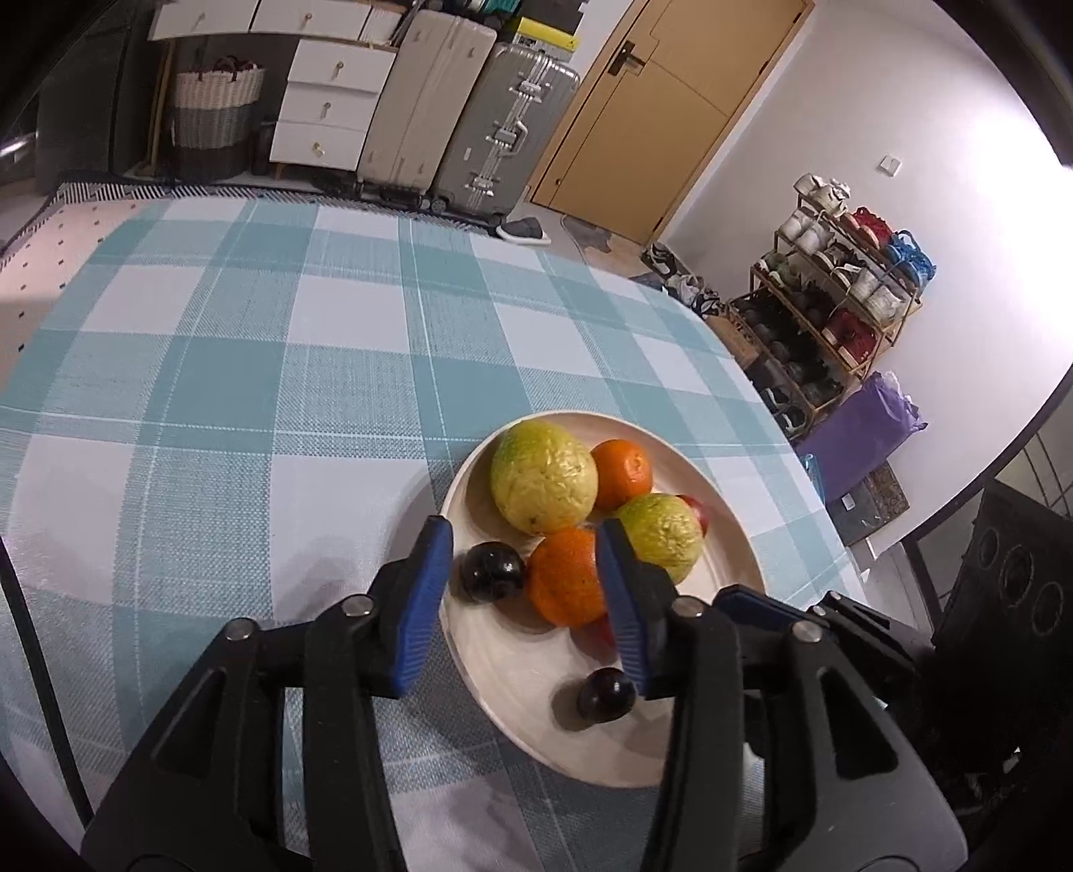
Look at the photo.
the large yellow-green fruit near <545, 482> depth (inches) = 6.5
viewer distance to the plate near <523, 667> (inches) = 5.8
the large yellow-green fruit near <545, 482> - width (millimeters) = 46
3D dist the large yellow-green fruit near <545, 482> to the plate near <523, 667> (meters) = 0.079
